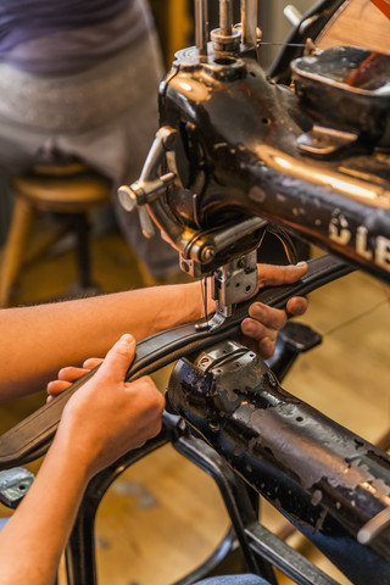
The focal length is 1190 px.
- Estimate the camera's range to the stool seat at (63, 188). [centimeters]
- Close to 375.8 centimeters.
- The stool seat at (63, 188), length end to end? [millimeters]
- Around 310 millimeters, longest side.
